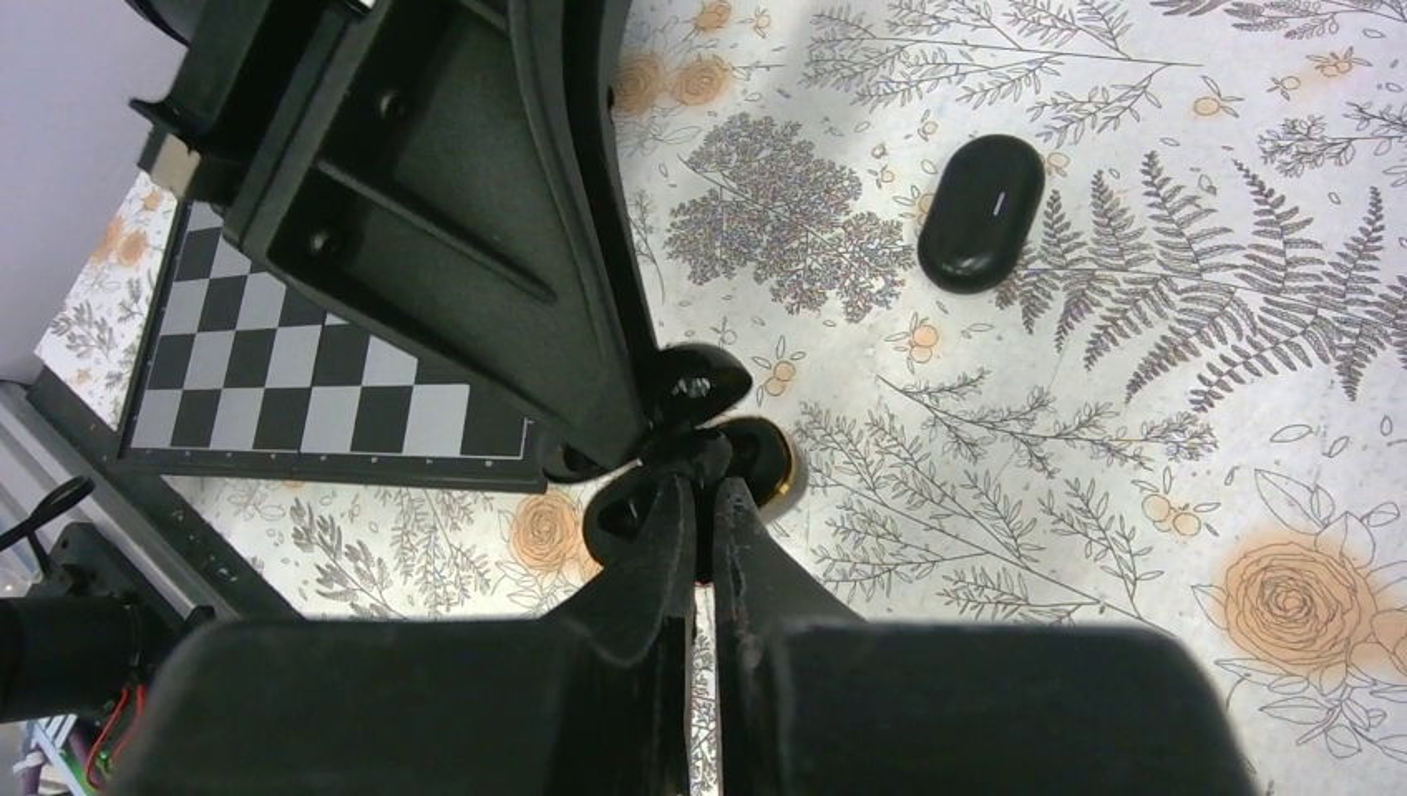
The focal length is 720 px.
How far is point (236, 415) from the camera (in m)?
0.405
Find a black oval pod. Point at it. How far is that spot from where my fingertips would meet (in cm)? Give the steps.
Where the fingertips would meet: at (706, 494), depth ≈ 14.9 cm
Black oval pod: at (974, 231), depth ≈ 27.8 cm
Ahead = object depth - fingertip depth = 27.8 - 14.9 = 12.9 cm
Right of the fingertips ≈ 10.4 cm
Down from the fingertips ≈ -8.6 cm
Straight-line distance = sqrt(ahead^2 + right^2 + down^2) = sqrt(12.9^2 + 10.4^2 + (-8.6)^2) = 18.7 cm
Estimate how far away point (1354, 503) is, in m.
0.235
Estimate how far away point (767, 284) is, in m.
0.329
